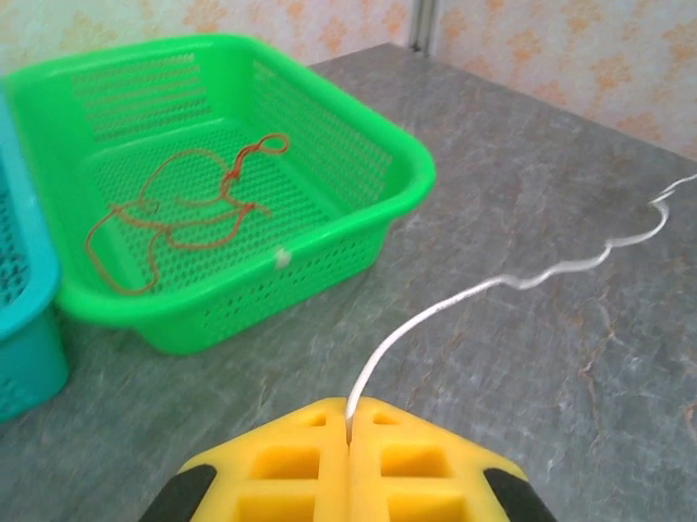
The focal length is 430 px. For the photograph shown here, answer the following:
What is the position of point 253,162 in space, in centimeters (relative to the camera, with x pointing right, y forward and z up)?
(-9.8, 46.7, 10.9)

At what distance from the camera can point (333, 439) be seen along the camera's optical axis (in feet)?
0.24

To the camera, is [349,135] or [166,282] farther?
[349,135]

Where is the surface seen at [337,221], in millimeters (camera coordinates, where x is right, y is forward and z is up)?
(-4, 261, 25)

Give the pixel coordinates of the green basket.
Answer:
(219, 310)

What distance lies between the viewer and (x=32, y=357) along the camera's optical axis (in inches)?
8.92

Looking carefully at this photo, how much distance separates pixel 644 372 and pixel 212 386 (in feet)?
0.99

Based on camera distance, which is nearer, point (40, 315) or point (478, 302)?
point (40, 315)

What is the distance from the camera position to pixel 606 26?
591 mm

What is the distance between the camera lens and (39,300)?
7.72 inches

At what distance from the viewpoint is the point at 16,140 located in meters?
0.29

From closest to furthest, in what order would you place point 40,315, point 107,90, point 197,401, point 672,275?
point 40,315
point 197,401
point 672,275
point 107,90

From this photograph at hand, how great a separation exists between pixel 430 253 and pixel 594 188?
224 millimetres

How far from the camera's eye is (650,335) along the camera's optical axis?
12.85 inches

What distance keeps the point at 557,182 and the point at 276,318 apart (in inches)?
13.66

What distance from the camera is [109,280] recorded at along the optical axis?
0.976 ft

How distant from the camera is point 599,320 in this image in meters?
0.34

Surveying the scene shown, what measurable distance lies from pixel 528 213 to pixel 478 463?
0.41 meters
